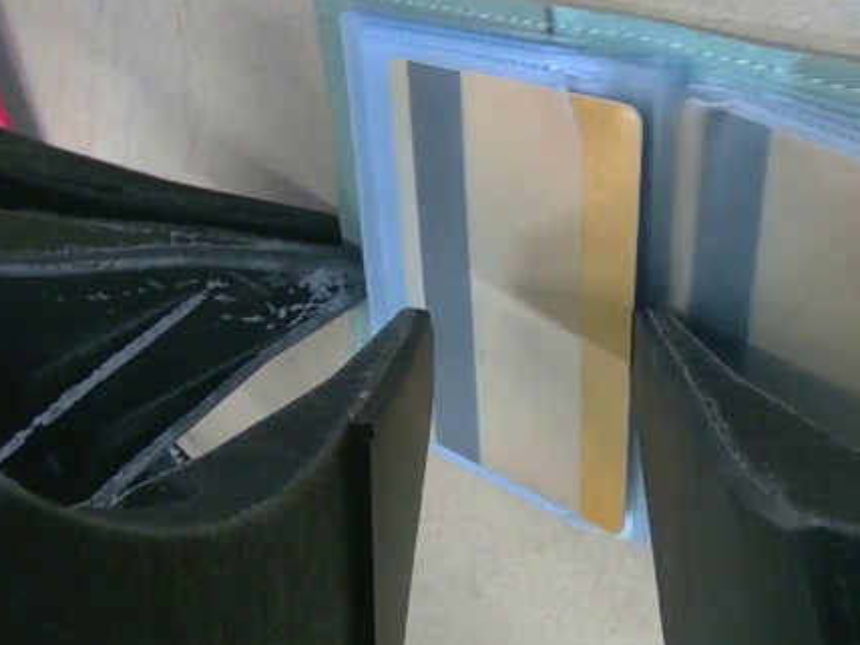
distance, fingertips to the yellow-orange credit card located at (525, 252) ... 0.6 in.
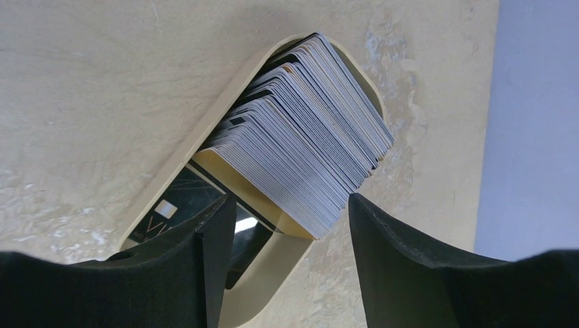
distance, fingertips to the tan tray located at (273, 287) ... 3.2 in.
